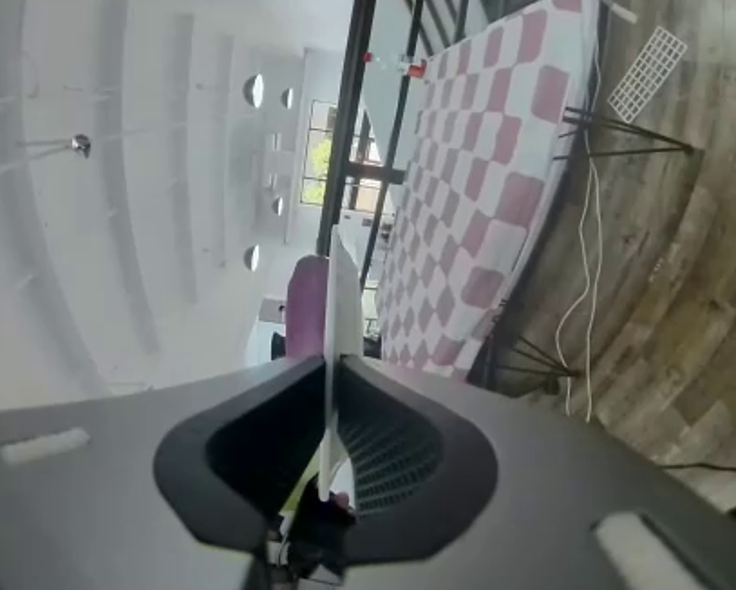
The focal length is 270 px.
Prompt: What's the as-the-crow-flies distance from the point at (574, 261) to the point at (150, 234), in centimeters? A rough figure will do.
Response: Approximately 498 cm.

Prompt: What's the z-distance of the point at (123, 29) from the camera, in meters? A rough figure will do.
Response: Approximately 1.49 m.

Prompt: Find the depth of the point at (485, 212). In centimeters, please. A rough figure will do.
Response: Approximately 49 cm.

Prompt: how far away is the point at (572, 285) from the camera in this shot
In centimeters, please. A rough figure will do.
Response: Approximately 109 cm.

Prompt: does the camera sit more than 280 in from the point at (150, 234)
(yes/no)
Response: No.

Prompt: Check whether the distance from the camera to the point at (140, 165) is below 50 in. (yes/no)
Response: No.

